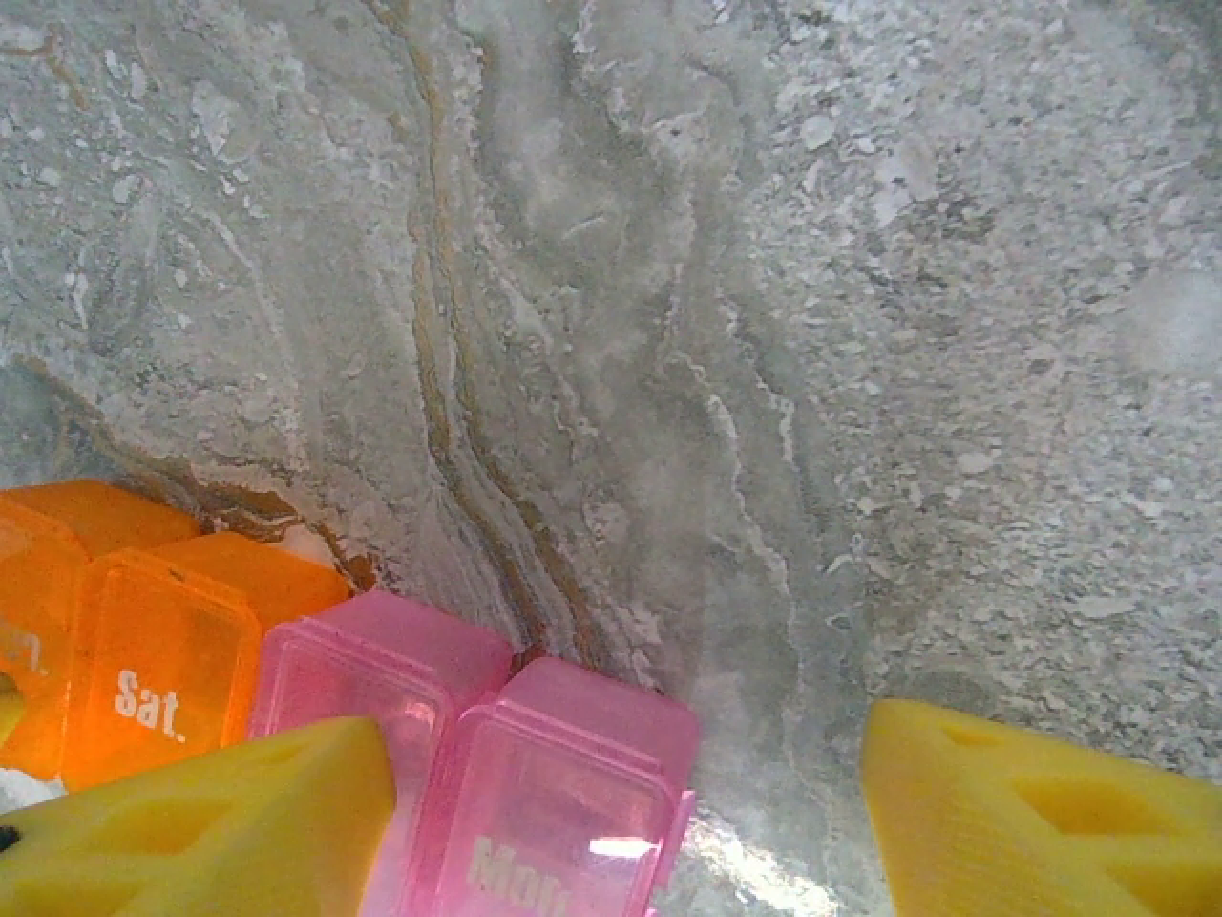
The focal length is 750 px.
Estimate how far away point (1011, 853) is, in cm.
6.1
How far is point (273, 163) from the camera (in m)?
0.12
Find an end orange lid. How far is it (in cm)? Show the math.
Position in the image: (176, 619)
Opposite edges: (73, 677), (330, 607)
Span in the image = sqrt((330 - 73)**2 + (677 - 607)**2) = 266 px
Physical span ~ 3.7 cm
Distance from the camera = focal length * physical span / span in the image = 750 * 3.7 / 266 = 10.4 cm
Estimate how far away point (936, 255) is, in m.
0.09
